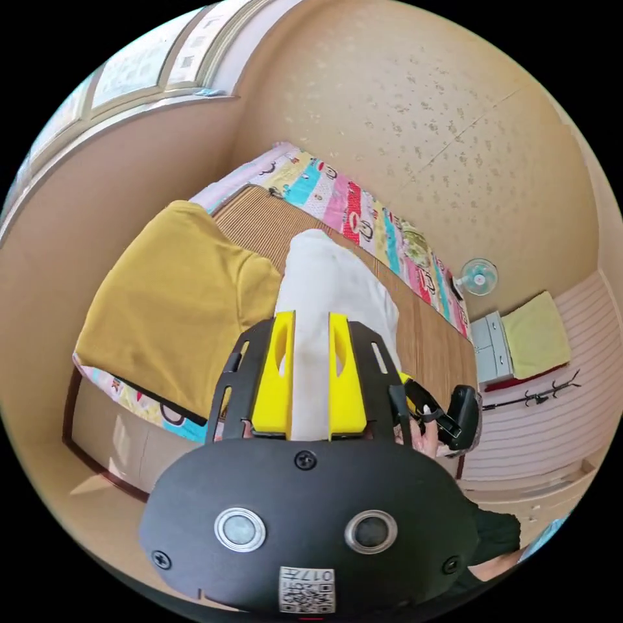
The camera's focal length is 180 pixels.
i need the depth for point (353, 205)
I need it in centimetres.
108.3

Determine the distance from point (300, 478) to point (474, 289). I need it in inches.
86.0

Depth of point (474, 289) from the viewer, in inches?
56.4

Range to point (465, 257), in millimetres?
1509

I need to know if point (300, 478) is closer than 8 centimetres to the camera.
Yes.

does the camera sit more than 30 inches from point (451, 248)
Yes.

